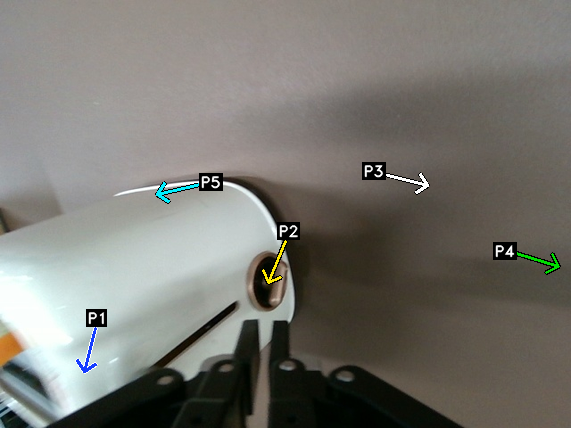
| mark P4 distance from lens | 0.172m. |
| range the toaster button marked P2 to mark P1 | 0.112m. |
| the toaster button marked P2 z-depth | 0.227m. |
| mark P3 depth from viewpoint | 0.193m. |
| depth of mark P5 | 0.258m. |
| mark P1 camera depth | 0.146m. |
